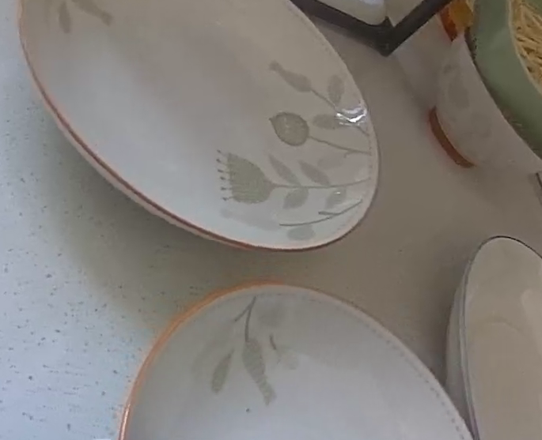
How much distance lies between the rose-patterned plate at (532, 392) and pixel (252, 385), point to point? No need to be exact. 0.25 meters
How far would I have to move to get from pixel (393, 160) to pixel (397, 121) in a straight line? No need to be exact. 0.04 meters
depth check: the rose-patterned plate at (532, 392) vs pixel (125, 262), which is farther the rose-patterned plate at (532, 392)
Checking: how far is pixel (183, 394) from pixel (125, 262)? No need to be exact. 0.06 meters
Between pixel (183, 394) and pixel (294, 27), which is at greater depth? pixel (294, 27)
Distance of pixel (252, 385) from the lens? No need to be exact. 0.21 meters
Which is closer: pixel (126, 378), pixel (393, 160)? pixel (126, 378)
